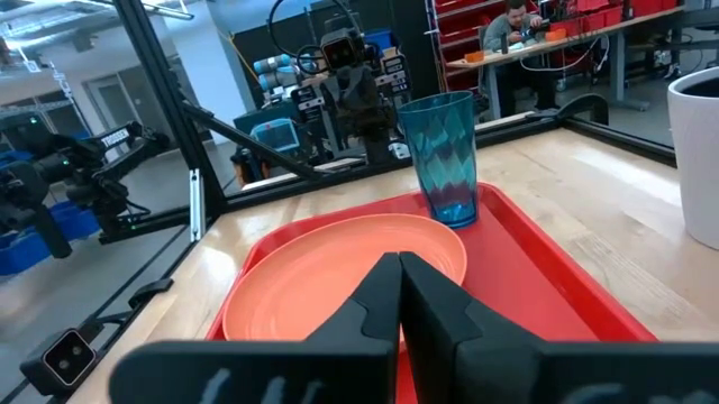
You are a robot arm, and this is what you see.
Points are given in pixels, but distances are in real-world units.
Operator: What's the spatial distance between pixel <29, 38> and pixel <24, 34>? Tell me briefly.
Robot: Pixel <29, 38> and pixel <24, 34> sit about 0.06 m from each other.
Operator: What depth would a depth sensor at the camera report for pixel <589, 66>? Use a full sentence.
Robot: Seen from the camera, pixel <589, 66> lies at a depth of 3.29 m.
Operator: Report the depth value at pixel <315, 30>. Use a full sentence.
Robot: Seen from the camera, pixel <315, 30> lies at a depth of 3.65 m.
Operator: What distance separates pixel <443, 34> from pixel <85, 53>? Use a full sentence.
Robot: The actual distance between pixel <443, 34> and pixel <85, 53> is close to 4.28 m.
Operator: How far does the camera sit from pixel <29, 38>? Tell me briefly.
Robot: Pixel <29, 38> is at a depth of 4.21 m.
